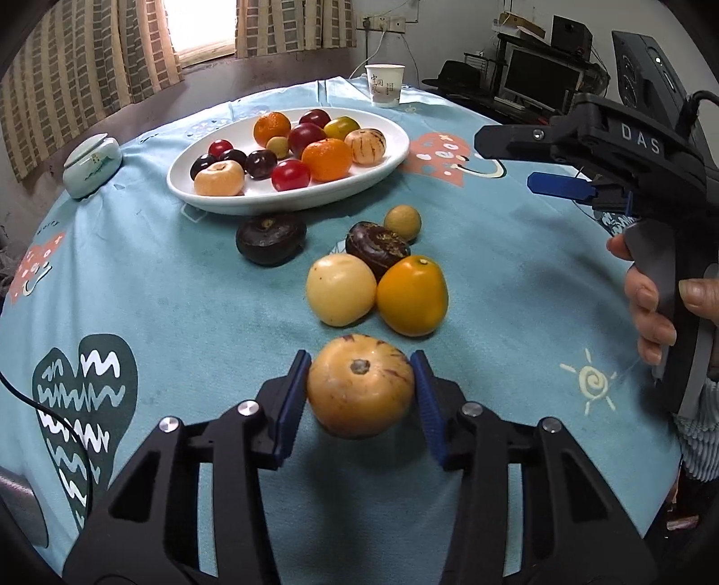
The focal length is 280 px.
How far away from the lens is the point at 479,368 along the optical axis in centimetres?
13.5

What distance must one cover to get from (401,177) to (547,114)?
134.4 centimetres

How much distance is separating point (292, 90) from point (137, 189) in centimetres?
42.8

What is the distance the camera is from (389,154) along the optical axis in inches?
10.32

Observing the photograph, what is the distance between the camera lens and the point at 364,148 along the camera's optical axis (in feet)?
0.78

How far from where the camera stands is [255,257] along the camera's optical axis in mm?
172

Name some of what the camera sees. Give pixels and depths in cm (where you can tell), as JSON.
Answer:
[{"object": "white oval plate", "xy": [270, 204], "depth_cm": 17.8}, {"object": "black cable", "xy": [45, 405]}, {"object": "tan striped fruit", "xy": [361, 386], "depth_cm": 9.8}, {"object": "paper cup", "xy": [385, 86], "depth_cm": 39.8}, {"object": "lidded ceramic jar", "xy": [92, 168]}, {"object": "pale yellow fruit", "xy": [340, 289], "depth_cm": 13.6}]

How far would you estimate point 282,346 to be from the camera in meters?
0.14

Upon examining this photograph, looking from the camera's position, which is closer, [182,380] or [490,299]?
[182,380]

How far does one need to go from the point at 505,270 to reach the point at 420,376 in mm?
124

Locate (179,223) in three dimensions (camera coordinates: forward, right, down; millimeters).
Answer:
(213, -166, -58)

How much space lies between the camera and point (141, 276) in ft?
0.56

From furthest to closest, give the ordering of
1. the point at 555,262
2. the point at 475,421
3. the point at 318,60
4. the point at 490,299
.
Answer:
the point at 318,60, the point at 555,262, the point at 490,299, the point at 475,421

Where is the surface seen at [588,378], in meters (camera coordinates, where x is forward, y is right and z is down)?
(0.121, 0.143, 0.058)

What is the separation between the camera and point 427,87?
113.5 cm

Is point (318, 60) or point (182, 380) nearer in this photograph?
point (182, 380)

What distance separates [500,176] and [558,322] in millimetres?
192

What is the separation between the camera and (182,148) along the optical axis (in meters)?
0.34
